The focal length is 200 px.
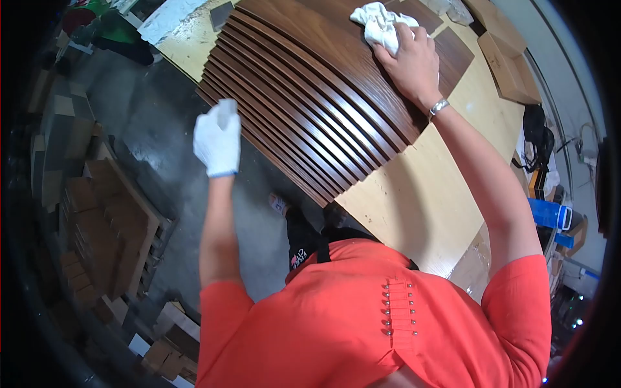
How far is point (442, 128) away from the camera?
22.2cm

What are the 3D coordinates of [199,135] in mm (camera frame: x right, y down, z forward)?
(-206, -100, 323)

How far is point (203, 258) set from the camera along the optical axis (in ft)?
0.976

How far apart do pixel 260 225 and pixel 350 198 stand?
99.3 cm

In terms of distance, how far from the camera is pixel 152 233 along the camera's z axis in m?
1.143

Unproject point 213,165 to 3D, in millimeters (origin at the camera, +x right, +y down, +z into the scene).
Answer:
(-170, -42, 326)

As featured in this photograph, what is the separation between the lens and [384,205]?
1.434 ft

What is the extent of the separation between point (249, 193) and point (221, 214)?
97.0cm

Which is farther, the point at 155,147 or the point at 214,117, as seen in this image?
the point at 155,147

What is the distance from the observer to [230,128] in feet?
1.115

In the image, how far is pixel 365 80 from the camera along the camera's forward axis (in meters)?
0.261

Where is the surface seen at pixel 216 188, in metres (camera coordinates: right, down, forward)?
(-0.165, 0.000, 0.327)

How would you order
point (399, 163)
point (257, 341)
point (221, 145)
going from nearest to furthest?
point (257, 341) < point (221, 145) < point (399, 163)

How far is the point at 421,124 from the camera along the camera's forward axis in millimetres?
267

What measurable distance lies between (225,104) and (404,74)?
320mm

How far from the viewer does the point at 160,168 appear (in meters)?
1.244

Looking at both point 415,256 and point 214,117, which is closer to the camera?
point 214,117

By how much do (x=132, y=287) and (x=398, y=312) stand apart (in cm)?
211.8

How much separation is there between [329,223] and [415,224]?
34.26 inches

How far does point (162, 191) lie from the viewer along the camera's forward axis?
124.4cm

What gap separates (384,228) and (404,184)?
0.115 m

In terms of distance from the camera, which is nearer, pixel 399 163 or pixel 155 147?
pixel 399 163

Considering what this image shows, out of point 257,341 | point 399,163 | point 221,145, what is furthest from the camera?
point 399,163
